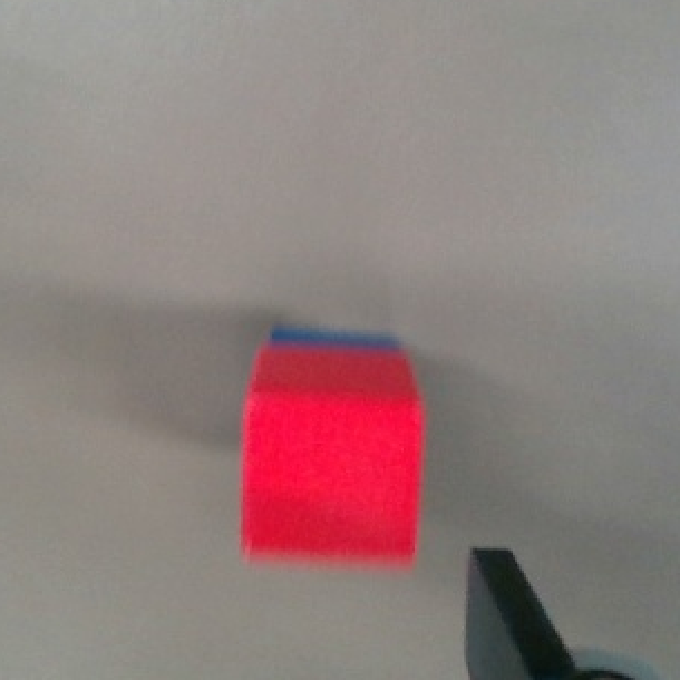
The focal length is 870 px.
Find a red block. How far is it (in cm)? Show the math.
Pixel: (331, 409)
Opposite edges: (243, 449), (419, 457)
Size in pixels = √((419 - 243)² + (457 - 449)²) = 176 px
Real size ≈ 4.9 cm
Depth = focal length · real size / size in pixels = 870 · 4.9 / 176 = 24.2 cm
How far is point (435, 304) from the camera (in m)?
0.33
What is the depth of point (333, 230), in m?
0.32
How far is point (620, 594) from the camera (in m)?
0.34
